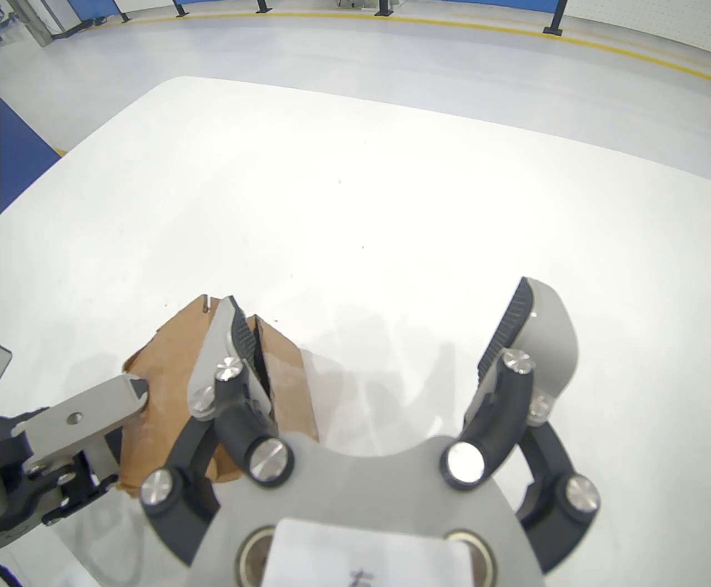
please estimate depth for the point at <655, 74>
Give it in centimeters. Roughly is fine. 165 cm
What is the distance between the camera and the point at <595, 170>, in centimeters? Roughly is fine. 31 cm
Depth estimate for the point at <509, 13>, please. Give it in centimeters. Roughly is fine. 212 cm
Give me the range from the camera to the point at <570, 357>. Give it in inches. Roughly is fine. 3 in
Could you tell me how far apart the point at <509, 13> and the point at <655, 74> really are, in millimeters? 1234 mm
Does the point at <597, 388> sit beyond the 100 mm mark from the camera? yep
